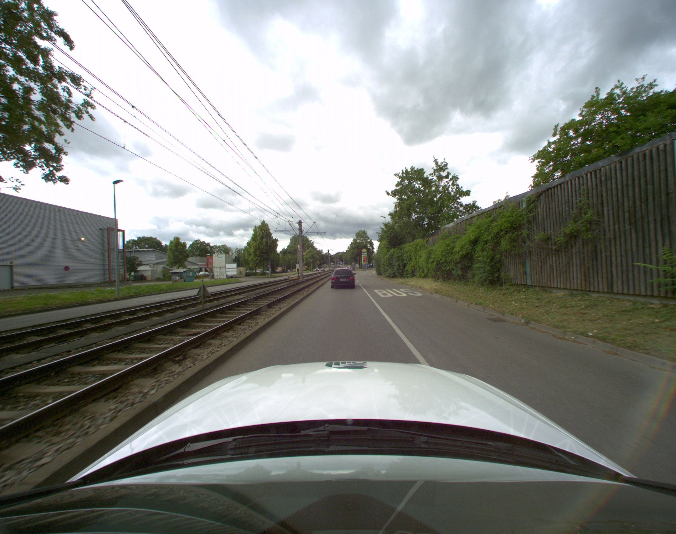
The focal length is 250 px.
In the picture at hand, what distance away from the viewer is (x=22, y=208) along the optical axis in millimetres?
25233

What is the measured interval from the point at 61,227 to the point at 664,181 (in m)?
45.4

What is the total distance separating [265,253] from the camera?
5359 centimetres

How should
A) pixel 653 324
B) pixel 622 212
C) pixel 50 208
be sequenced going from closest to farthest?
pixel 653 324 < pixel 622 212 < pixel 50 208

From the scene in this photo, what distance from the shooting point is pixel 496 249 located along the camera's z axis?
10204 mm

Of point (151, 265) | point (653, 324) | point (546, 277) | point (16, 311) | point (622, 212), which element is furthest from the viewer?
point (151, 265)

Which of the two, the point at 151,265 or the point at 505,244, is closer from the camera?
the point at 505,244

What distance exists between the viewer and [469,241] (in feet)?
38.1

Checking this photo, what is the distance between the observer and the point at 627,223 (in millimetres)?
5614

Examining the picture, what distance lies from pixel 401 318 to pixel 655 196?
5.90 metres

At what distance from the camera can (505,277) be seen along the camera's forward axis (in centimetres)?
968

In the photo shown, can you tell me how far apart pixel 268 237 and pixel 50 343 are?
167 feet

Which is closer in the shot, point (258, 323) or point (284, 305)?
point (258, 323)

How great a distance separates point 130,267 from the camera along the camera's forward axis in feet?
188

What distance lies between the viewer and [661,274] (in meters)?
5.01

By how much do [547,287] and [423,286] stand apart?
8022 mm

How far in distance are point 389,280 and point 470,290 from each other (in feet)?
49.4

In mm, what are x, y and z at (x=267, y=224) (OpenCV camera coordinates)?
(-16147, -8783, 54655)

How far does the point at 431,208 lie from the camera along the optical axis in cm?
2471

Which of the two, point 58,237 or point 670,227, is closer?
point 670,227

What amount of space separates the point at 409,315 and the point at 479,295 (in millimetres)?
3742

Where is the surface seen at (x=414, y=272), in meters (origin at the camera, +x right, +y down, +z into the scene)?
(6.58, 0.65, 23.31)

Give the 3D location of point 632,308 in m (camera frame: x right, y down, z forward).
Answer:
(6.17, 0.90, 5.38)
